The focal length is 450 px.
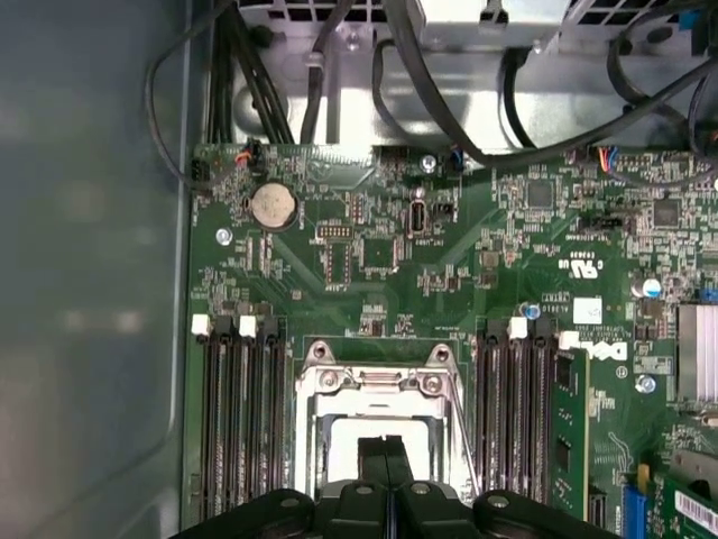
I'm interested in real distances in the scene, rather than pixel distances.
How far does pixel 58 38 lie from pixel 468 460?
0.214 m

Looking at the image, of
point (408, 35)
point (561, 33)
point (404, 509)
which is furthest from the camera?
point (561, 33)

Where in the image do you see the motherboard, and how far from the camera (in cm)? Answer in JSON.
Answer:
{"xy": [370, 258], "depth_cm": 20.6}

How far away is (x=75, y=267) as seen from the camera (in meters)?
0.131

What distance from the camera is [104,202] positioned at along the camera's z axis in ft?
0.478

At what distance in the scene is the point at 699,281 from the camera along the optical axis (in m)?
0.202

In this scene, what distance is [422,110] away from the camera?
22.1cm

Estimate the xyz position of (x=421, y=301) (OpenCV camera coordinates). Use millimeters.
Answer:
(30, 13, 205)

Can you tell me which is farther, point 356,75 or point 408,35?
point 356,75

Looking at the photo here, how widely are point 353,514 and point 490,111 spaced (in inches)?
7.66

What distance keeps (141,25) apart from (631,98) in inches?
8.02

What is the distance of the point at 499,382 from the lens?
0.199m

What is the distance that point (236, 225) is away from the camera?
0.683ft

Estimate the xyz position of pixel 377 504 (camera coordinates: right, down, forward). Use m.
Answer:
(0.005, 0.051, 0.098)

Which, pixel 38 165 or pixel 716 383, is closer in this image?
pixel 38 165

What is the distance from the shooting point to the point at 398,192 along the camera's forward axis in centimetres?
20.7

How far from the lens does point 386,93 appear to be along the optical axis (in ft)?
0.729

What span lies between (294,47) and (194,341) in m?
0.155
